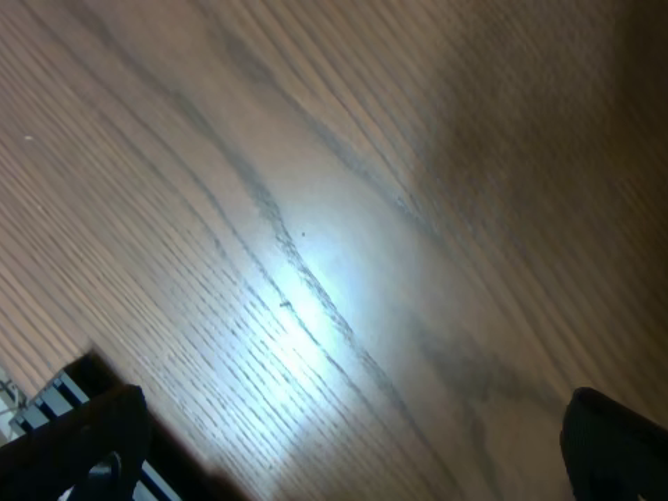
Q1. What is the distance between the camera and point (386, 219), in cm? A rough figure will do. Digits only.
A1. 23

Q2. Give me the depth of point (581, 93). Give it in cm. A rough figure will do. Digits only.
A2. 20

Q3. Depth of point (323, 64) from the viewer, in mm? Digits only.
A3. 218

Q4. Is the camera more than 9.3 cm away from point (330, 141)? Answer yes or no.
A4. Yes

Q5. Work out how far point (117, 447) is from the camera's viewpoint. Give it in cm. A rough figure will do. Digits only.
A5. 9

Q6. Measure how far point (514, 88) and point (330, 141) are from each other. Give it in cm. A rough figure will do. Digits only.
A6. 9

